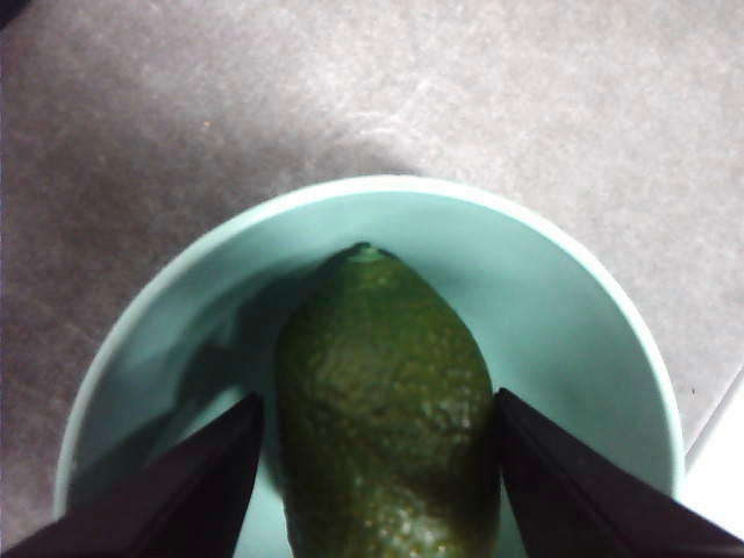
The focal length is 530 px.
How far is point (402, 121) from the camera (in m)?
0.164
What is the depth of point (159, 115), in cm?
15.1
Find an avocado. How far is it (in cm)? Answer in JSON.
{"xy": [384, 383], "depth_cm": 9.7}
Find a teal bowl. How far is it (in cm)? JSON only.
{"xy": [562, 336], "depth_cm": 12.9}
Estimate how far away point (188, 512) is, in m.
0.084
